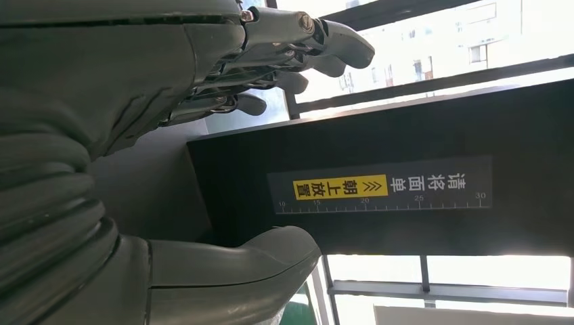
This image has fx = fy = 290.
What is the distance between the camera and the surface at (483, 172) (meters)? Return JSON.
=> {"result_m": 0.205}
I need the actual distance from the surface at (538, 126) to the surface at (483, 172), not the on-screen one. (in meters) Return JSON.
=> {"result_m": 0.043}
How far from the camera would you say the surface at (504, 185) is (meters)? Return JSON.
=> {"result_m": 0.204}
